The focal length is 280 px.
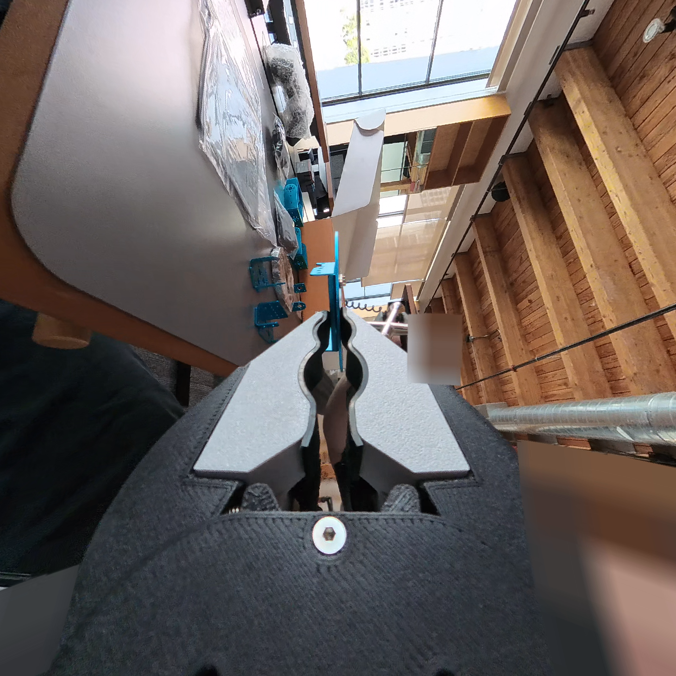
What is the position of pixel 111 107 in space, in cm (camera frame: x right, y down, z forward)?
(-11.4, -11.6, 14.3)

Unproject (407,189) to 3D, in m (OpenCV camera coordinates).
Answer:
(1.013, -2.178, 4.153)

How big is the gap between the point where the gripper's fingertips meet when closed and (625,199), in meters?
3.46

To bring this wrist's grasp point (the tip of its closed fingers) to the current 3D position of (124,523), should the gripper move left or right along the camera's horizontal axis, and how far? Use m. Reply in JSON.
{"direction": "left", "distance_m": 0.041}

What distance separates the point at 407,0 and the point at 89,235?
4.17m

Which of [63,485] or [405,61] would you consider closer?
[63,485]

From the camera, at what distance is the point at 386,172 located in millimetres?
3913

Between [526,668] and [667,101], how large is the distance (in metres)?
3.91

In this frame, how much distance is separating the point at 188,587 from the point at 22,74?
186 mm

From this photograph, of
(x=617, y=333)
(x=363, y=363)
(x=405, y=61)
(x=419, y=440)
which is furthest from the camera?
(x=405, y=61)

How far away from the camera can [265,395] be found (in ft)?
0.28

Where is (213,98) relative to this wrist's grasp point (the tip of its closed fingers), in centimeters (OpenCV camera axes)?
(-11.5, -20.8, 11.1)

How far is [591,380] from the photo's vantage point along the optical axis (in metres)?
3.08

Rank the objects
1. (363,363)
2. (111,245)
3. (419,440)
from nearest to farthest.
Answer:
1. (419,440)
2. (363,363)
3. (111,245)

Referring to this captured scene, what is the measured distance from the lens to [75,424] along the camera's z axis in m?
0.27

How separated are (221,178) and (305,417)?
26.9 cm

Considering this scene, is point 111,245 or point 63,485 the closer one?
point 111,245

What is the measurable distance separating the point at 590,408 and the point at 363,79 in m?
4.18

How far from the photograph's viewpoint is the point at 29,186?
10.0 centimetres

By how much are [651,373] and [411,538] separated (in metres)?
3.54

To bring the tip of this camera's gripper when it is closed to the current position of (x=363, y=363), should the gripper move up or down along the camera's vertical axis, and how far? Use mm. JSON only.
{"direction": "down", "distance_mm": 23}

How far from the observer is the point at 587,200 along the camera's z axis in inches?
115.57

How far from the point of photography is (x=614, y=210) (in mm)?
2805

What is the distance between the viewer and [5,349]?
0.27 metres

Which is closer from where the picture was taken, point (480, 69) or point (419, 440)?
point (419, 440)

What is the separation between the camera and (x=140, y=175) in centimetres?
15.7

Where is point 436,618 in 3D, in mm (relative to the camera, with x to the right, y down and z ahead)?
(14, 41, 41)
